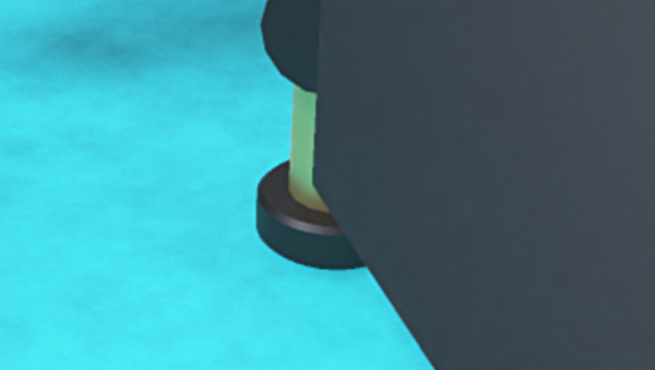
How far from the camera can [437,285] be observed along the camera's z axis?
74.5 cm

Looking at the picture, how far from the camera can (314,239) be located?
989mm

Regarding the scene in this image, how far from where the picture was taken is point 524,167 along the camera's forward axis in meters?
0.63

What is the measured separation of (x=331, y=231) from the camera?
3.236ft

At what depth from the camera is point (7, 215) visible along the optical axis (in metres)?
1.04

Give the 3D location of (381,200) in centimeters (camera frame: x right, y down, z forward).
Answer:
(2.9, 0.9, 80.6)

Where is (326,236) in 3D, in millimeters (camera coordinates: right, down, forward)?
(-1, 35, 986)

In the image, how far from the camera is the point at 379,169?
802mm

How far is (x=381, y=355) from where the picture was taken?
3.035 feet

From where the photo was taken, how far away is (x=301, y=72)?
94.1cm

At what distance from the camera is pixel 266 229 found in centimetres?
101.3
